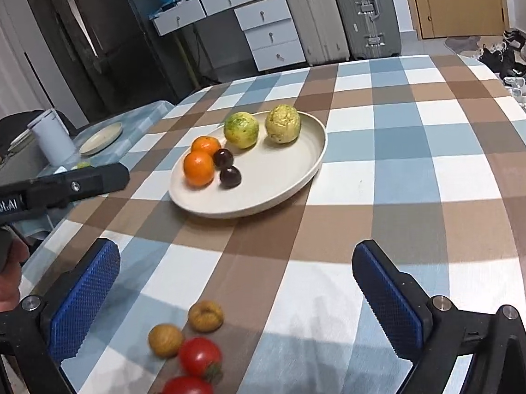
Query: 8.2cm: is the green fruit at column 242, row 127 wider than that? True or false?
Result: false
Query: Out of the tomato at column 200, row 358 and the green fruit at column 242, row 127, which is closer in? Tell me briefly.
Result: The tomato, it seems.
